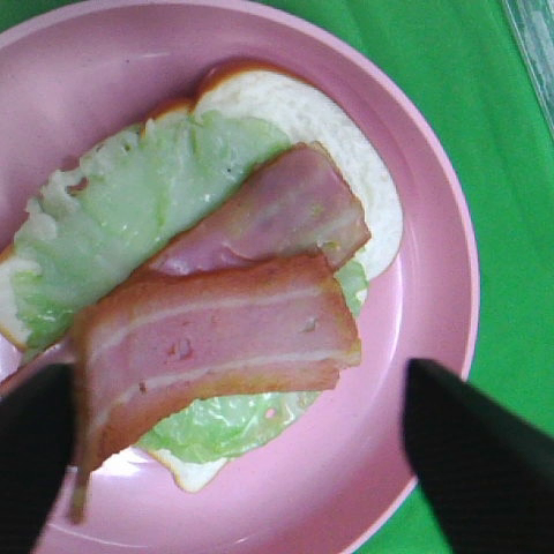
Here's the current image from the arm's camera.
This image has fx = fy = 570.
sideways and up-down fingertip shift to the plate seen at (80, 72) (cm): 4.8 left, then 6.1 up
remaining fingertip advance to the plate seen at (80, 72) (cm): 8.8
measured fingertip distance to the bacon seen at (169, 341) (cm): 6.4
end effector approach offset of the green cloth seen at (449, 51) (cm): 13.6
